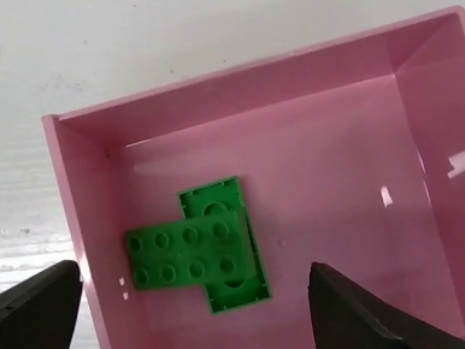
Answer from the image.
<question>Is the pink bin at <359, 141> neither right of the centre nor in the exact middle of the photo?</question>
<answer>no</answer>
<question>Once the photo is flipped left to right, which side of the frame holds the pink bin at <359, 141>, right or left?</question>
<answer>left</answer>
